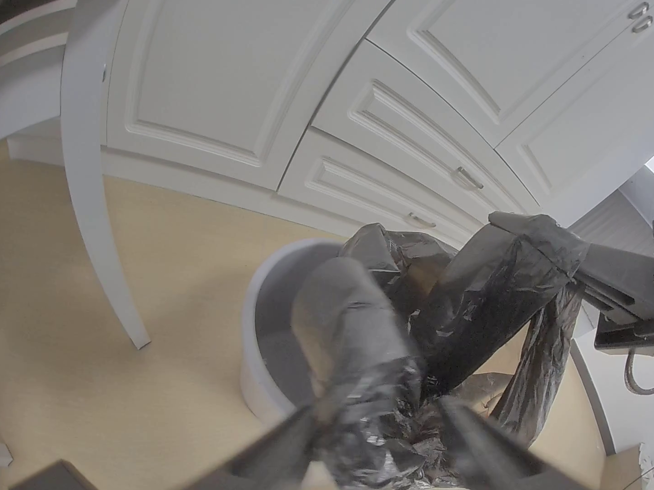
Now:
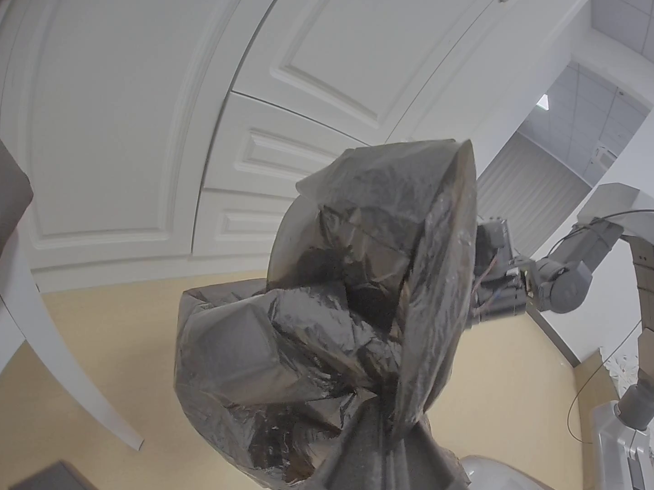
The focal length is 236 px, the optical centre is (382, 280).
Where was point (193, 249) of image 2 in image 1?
[279, 187]
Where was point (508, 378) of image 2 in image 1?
[544, 440]
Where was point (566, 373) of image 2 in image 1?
[598, 459]
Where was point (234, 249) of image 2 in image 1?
[319, 203]
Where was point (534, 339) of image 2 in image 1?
[580, 411]
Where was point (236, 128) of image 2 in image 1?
[360, 75]
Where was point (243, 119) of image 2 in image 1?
[370, 69]
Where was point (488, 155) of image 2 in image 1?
[588, 204]
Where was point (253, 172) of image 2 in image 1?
[363, 127]
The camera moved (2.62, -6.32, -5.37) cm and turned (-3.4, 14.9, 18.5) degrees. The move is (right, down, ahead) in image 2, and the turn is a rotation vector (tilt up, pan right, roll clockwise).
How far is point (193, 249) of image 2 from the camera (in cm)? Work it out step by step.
In image 1: (279, 187)
Lens distortion: too large to triangulate
Estimated depth ~ 44.8 cm
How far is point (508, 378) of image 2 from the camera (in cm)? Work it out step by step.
In image 1: (544, 440)
Lens distortion: too large to triangulate
Estimated depth ~ 101.2 cm
